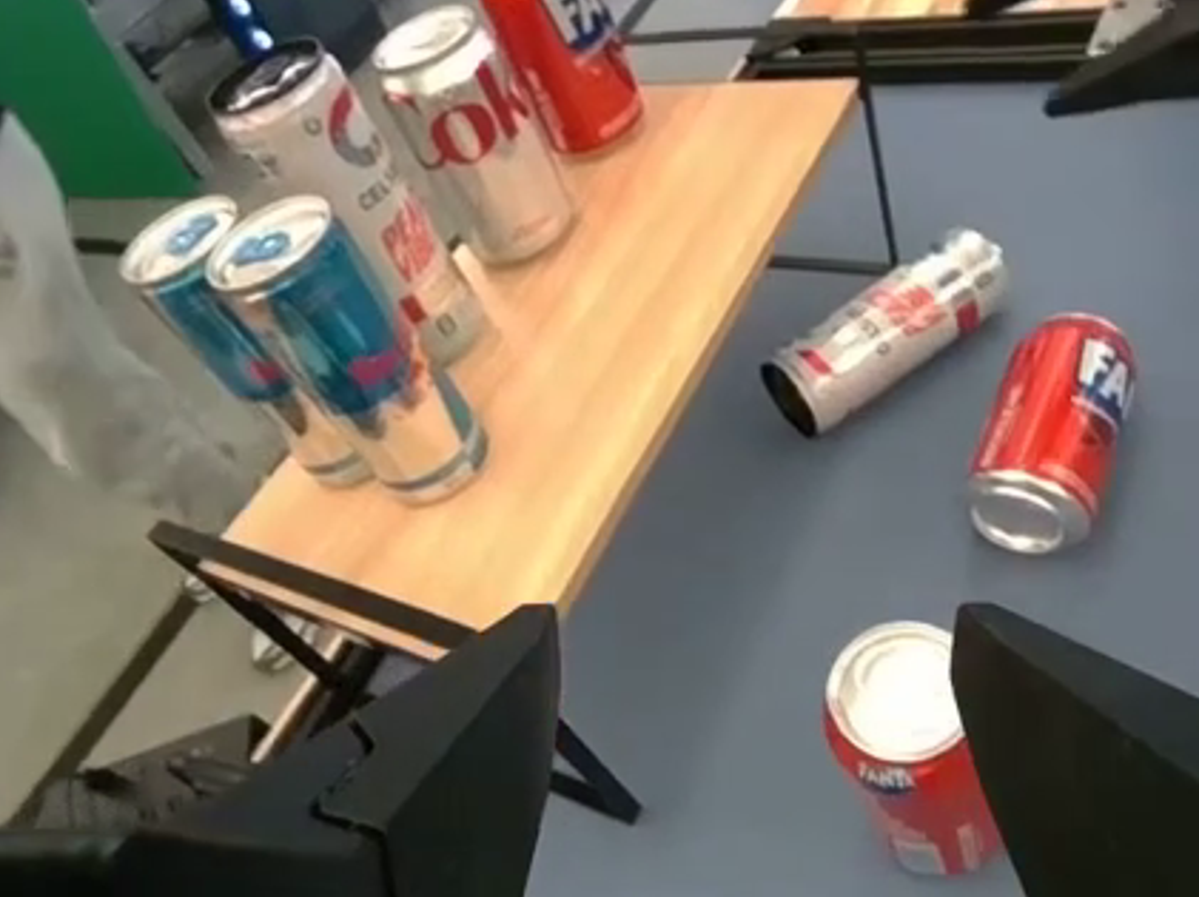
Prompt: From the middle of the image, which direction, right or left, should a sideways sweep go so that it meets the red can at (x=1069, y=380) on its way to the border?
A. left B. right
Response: B.

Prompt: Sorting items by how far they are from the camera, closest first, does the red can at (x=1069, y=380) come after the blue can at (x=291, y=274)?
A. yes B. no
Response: A.

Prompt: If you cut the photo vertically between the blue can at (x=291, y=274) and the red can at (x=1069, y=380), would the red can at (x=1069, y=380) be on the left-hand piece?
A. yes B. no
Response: B.

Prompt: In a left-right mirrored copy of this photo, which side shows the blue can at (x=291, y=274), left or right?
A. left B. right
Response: B.

